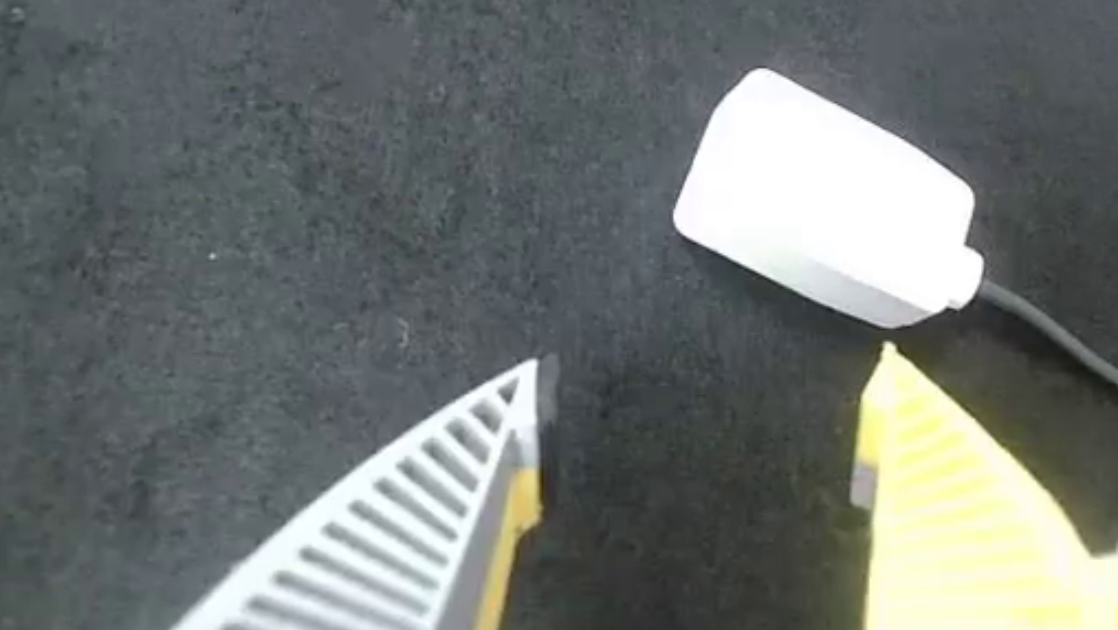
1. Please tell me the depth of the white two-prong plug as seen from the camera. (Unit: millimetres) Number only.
174
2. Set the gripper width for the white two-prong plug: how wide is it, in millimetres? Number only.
33
